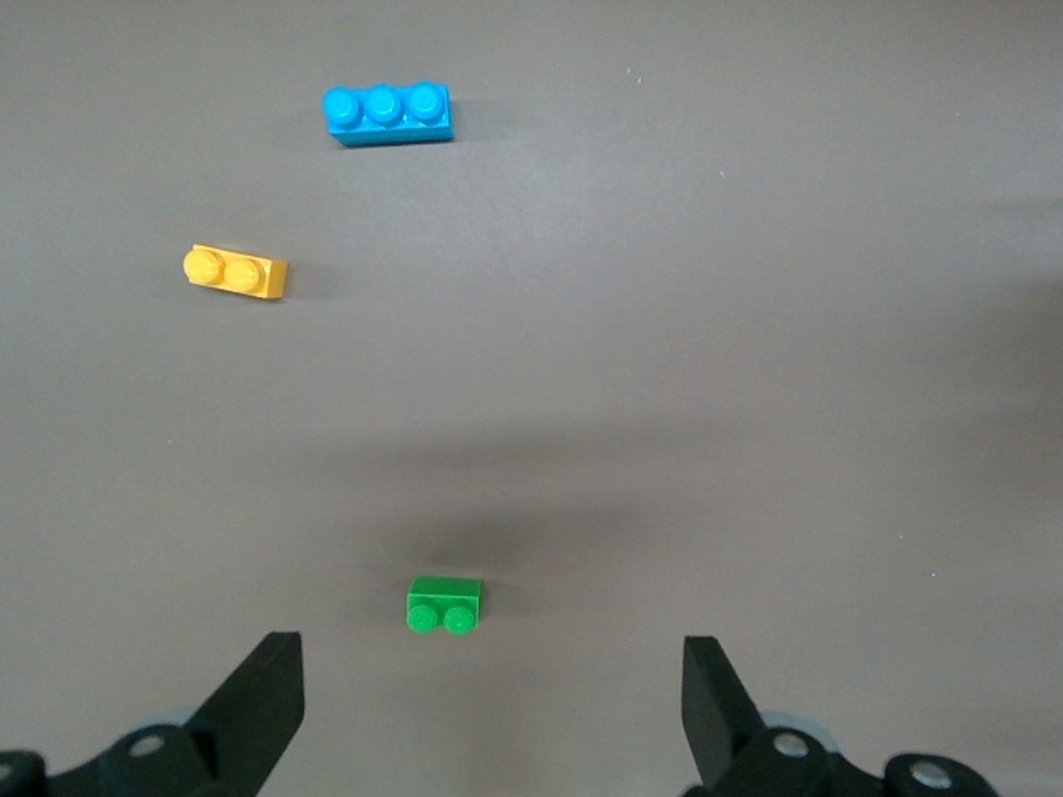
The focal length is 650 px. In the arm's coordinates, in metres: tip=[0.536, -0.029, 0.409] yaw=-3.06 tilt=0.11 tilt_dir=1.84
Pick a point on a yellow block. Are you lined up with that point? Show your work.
Yellow block: pixel (238, 273)
Where the gripper would land: (515, 384)
Error right in the image ≈ -0.216 m
Error up in the image ≈ 0.101 m
Image right, in the arm's axes = (cos(yaw), sin(yaw)) = (cos(-3.06), sin(-3.06)) = (-0.997, -0.082)
Image up, in the arm's axes = (-sin(yaw), cos(yaw)) = (0.082, -0.997)
Move = error right × image right + error up × image up = -0.216 × (-0.997, -0.082) + 0.101 × (0.082, -0.997) = (0.224, -0.083) m
New position = tip + move = (0.536, -0.029) + (0.224, -0.083) = (0.760, -0.112) m
Distance to move = √(0.224² + (-0.083)²) = 0.239 m
Lined up (within 0.02 m)? 0.239 ≥ 0.02, so no
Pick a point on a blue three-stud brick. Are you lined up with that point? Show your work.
Blue three-stud brick: pixel (382, 115)
Where the gripper would land: (515, 384)
Error right in the image ≈ -0.095 m
Error up in the image ≈ 0.215 m
Image right, in the arm's axes = (cos(yaw), sin(yaw)) = (cos(-3.06), sin(-3.06)) = (-0.997, -0.082)
Image up, in the arm's axes = (-sin(yaw), cos(yaw)) = (0.082, -0.997)
Move = error right × image right + error up × image up = -0.095 × (-0.997, -0.082) + 0.215 × (0.082, -0.997) = (0.112, -0.207) m
New position = tip + move = (0.536, -0.029) + (0.112, -0.207) = (0.648, -0.236) m
Distance to move = √(0.112² + (-0.207)²) = 0.235 m
Lined up (within 0.02 m)? 0.235 ≥ 0.02, so no
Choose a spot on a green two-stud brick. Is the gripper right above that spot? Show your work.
Green two-stud brick: pixel (437, 601)
Where the gripper would land: (515, 384)
Error right in the image ≈ -0.072 m
Error up in the image ≈ -0.184 m
Image right, in the arm's axes = (cos(yaw), sin(yaw)) = (cos(-3.06), sin(-3.06)) = (-0.997, -0.082)
Image up, in the arm's axes = (-sin(yaw), cos(yaw)) = (0.082, -0.997)
Move = error right × image right + error up × image up = -0.072 × (-0.997, -0.082) + (-0.184) × (0.082, -0.997) = (0.057, 0.189) m
New position = tip + move = (0.536, -0.029) + (0.057, 0.189) = (0.593, 0.160) m
Distance to move = √(0.057² + 0.189²) = 0.197 m
Lined up (within 0.02 m)? 0.197 ≥ 0.02, so no
